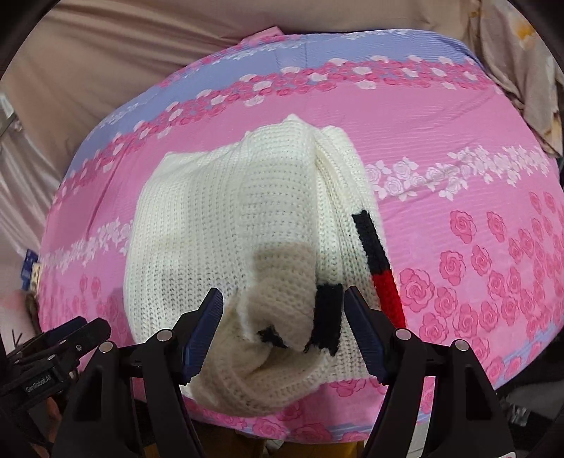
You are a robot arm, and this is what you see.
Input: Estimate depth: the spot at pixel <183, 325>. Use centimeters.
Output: 7.8
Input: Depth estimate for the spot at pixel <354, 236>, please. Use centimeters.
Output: 14.2
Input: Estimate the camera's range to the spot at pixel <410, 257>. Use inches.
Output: 6.7
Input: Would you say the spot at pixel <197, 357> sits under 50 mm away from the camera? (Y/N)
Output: N
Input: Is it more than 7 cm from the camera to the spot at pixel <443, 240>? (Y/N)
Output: Y
